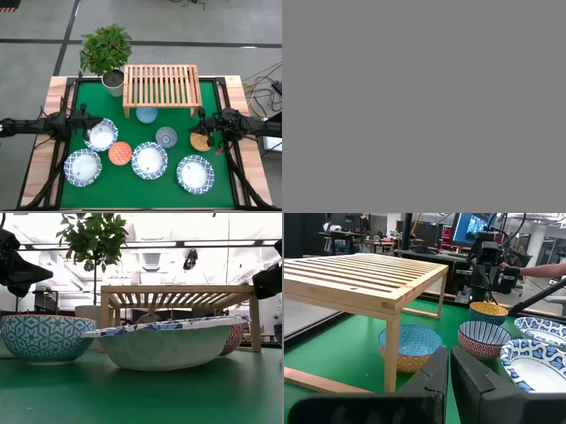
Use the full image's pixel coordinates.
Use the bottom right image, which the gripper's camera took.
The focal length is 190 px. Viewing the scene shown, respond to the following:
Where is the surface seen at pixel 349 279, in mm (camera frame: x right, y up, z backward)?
(-105, 55, -272)

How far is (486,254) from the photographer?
519mm

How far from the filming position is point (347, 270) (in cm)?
31.5

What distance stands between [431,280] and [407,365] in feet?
0.540

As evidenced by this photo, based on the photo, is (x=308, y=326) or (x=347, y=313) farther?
(x=347, y=313)

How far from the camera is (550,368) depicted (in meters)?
0.397

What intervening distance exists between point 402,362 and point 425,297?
0.545 meters

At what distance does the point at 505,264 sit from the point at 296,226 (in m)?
6.066

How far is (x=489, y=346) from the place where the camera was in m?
0.381

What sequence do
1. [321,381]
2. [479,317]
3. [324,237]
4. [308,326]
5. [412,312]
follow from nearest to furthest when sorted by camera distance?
1. [321,381]
2. [308,326]
3. [479,317]
4. [412,312]
5. [324,237]

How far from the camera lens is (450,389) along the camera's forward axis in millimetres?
328

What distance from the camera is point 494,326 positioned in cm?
47.3

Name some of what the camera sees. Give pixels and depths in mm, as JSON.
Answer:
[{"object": "lit monitor", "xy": [468, 228], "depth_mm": 928}]

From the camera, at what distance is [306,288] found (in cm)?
22.8

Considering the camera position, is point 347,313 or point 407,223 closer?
point 347,313

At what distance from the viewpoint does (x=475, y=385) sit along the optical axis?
6.2cm

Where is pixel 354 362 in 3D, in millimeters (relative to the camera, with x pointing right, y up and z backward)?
(-138, -85, -375)

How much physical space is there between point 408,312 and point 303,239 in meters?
5.906
